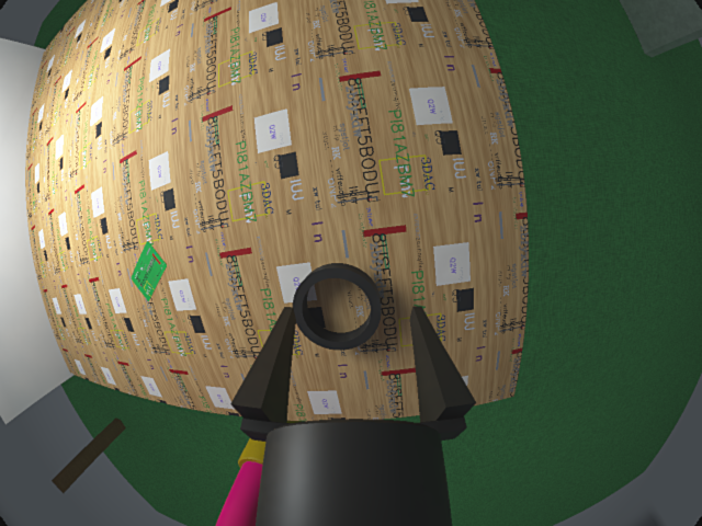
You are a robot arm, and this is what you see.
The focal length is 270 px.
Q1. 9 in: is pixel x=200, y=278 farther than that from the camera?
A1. Yes.

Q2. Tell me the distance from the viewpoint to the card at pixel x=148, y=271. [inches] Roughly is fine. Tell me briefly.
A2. 13 in, roughly.

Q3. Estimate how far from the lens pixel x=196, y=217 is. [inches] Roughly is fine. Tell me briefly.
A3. The depth is 12 in.

